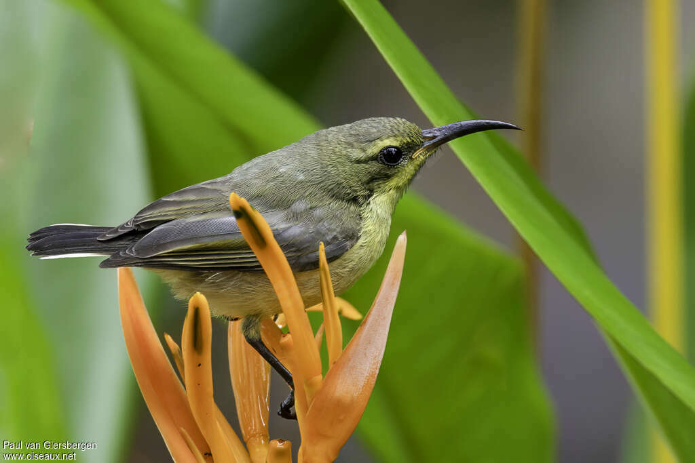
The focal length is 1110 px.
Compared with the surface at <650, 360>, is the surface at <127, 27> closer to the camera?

No

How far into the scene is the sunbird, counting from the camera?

Approx. 250 mm

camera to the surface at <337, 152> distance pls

Approx. 257 mm

